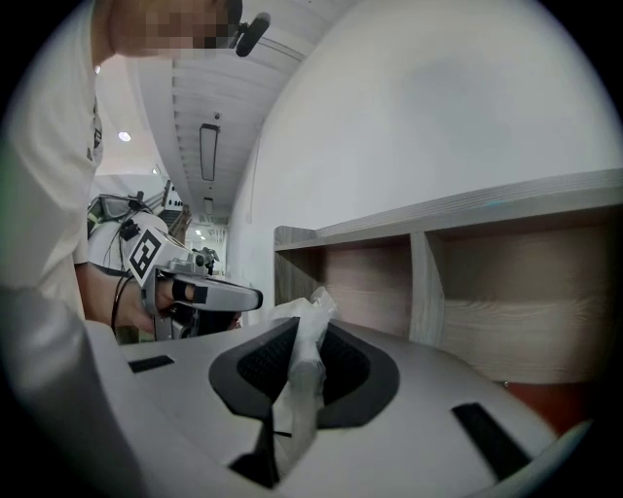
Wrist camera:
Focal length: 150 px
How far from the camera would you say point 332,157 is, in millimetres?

400 mm.

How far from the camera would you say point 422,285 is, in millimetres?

98 mm.

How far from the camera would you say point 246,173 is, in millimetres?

1852 mm.

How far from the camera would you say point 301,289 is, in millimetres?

385 mm.

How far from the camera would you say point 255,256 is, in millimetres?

1057 mm.

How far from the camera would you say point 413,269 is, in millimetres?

106 mm.

